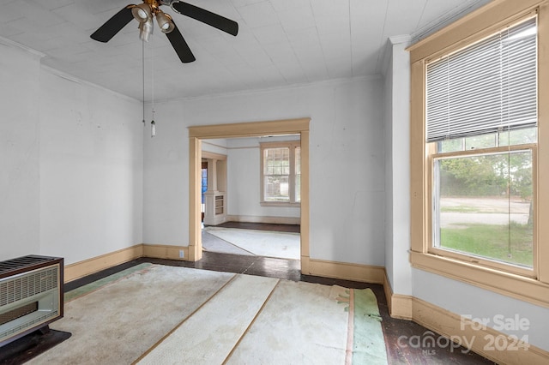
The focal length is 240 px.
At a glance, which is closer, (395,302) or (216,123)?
(395,302)

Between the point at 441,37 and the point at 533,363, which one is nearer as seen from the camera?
the point at 533,363

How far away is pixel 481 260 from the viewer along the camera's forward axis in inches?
75.9

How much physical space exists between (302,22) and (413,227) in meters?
2.19

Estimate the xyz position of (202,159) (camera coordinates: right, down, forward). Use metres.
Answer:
(-2.35, -0.75, 7.96)

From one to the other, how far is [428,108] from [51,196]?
175 inches

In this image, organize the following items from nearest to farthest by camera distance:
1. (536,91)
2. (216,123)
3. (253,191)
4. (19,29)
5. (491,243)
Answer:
(536,91) < (491,243) < (19,29) < (216,123) < (253,191)

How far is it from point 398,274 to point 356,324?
0.65 meters

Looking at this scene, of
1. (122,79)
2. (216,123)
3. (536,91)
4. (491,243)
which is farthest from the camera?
(216,123)

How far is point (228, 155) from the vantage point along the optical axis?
27.0 feet

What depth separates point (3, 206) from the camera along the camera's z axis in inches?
97.0

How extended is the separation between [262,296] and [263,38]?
2.81 m

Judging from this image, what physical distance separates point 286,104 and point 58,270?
3.24 metres

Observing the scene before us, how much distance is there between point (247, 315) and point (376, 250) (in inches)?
74.5

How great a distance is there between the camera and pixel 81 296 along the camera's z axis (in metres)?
2.81

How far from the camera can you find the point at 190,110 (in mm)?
4191

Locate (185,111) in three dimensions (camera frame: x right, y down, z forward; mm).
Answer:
(-1540, -1228, 4211)

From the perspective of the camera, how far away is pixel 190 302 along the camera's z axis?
2.70 meters

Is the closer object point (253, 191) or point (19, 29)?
point (19, 29)

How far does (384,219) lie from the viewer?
3.21 m

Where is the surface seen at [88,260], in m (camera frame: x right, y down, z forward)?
(-2.70, 1.14, 3.52)

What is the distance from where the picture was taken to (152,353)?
6.10ft

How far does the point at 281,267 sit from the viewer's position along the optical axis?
151 inches
